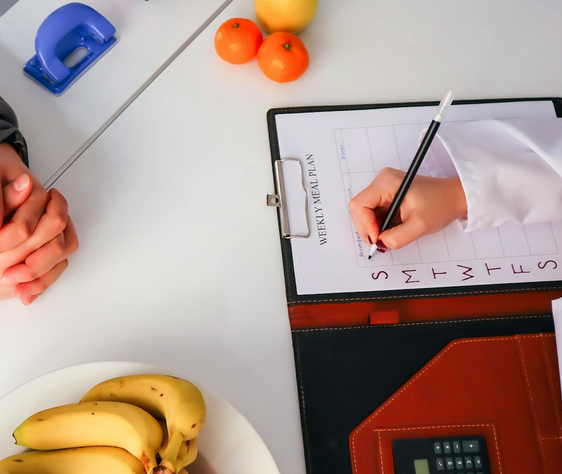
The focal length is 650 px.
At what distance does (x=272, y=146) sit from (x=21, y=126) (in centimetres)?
31

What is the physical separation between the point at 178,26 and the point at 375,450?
593mm

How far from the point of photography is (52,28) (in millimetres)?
801

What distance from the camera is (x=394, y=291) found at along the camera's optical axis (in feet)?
2.43

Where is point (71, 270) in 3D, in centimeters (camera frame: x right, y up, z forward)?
(-23, -4, 70)

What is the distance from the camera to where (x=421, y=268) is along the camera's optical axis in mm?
765

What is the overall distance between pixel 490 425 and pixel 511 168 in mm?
299

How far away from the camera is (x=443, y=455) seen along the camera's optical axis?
65 centimetres

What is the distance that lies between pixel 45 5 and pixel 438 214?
58 cm

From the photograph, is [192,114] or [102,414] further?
[192,114]

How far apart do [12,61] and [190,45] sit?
23 cm

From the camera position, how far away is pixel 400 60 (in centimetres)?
91

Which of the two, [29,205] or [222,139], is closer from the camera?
[29,205]

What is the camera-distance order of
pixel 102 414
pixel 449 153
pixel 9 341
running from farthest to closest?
pixel 449 153
pixel 9 341
pixel 102 414

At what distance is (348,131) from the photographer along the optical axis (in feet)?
2.75

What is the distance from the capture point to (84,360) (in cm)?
65

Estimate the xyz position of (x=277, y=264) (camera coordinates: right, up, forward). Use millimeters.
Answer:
(-5, -31, 739)

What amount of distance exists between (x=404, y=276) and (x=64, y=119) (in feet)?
1.48

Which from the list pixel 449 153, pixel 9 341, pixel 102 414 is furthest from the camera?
pixel 449 153

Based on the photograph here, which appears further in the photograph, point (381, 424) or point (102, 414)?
point (381, 424)

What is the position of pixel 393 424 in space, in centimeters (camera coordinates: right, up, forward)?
(11, -19, 66)

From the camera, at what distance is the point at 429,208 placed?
2.50ft

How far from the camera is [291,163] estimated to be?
2.64ft
